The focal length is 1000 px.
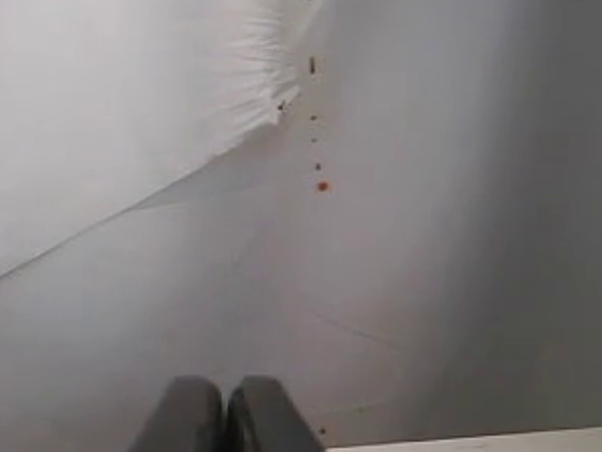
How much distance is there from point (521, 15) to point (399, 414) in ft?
1.231

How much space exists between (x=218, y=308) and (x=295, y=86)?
0.693ft

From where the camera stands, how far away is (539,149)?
2.974 ft

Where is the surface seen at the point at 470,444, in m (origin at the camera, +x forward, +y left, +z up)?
(0.700, -0.115, -0.149)

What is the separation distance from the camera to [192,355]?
914 mm

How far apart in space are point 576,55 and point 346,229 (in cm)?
24.5

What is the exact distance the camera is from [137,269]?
889mm

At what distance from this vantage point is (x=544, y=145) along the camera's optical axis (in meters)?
0.906

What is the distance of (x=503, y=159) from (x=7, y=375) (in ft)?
1.596

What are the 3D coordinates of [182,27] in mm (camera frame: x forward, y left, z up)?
(838, 100, 167)

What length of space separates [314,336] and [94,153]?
0.855 feet

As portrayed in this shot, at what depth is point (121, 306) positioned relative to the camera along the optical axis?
2.937ft

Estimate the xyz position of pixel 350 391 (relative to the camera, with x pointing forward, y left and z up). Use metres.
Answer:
(0.941, -0.046, -0.154)

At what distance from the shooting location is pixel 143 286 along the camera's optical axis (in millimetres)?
893

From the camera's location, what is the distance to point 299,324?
0.920 meters

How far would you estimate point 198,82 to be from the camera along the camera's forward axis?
853 mm

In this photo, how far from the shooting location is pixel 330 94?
34.33 inches

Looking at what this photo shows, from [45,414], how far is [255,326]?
211mm
